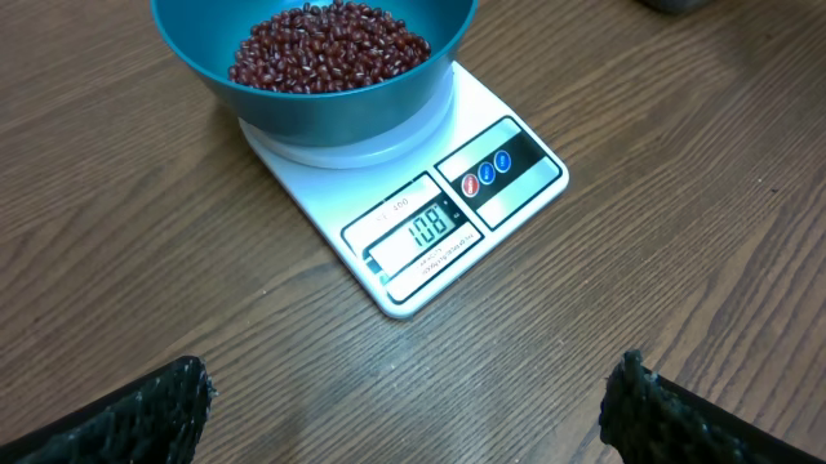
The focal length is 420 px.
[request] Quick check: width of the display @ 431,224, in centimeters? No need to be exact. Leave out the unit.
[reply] 2
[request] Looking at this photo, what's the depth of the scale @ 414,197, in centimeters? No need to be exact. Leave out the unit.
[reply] 25
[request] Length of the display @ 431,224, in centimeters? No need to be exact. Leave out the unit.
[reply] 5
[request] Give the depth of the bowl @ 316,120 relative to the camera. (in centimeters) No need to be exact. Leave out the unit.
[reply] 20
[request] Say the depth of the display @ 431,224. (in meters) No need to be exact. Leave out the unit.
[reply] 0.25
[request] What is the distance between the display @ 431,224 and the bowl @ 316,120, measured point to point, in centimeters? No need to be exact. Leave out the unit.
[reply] 9
